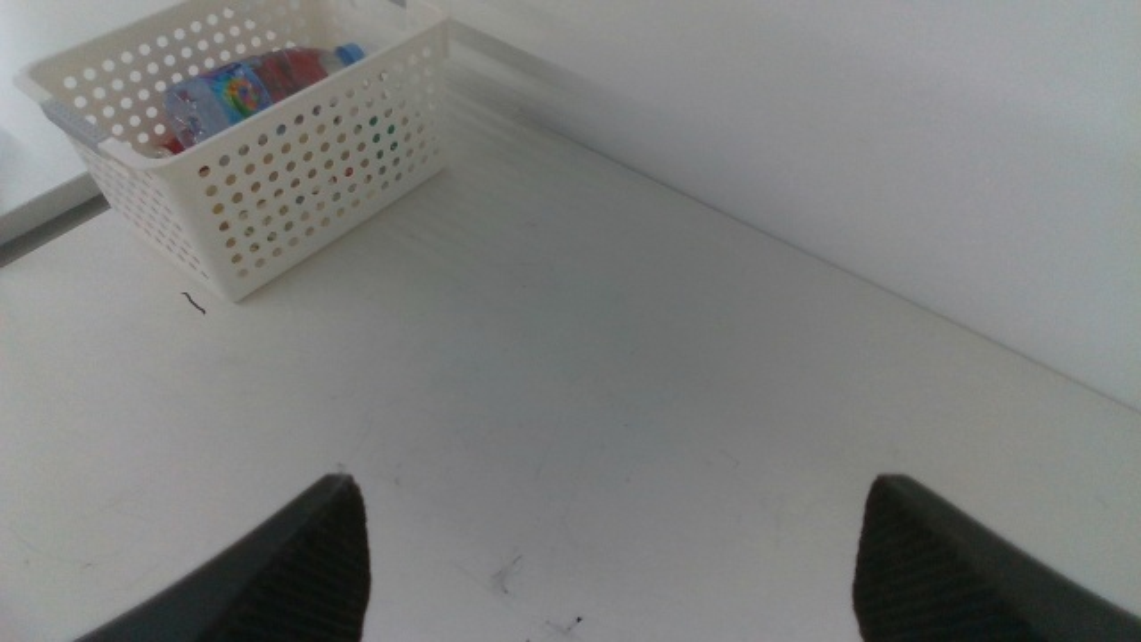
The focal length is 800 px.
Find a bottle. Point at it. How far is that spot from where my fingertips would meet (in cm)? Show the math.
Where the fingertips would meet: pixel (614, 536), depth ≈ 11.9 cm
Bottle: pixel (211, 100), depth ≈ 64.1 cm
Ahead = object depth - fingertip depth = 64.1 - 11.9 = 52.2 cm
Right of the fingertips ≈ -29.0 cm
Down from the fingertips ≈ -20.6 cm
Total distance = √(ahead² + right² + down²) = √(52.2² + (-29.0)² + (-20.6)²) = 63.2 cm
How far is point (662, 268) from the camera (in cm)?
67.3
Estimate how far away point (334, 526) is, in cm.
10.3
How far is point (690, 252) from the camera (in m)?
0.688
